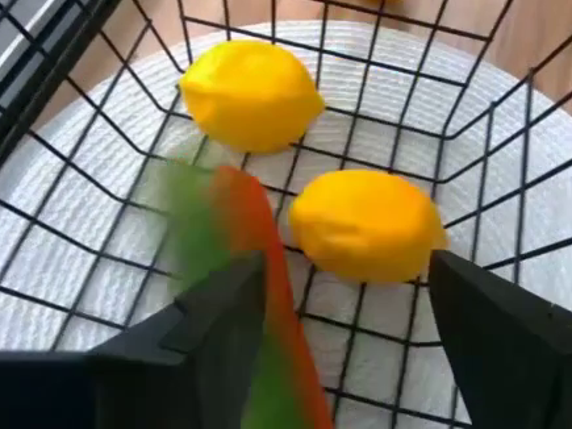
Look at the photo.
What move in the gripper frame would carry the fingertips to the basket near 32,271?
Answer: 14.7 cm to the left, 4.8 cm down, 8.1 cm forward
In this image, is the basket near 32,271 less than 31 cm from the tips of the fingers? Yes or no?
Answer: yes
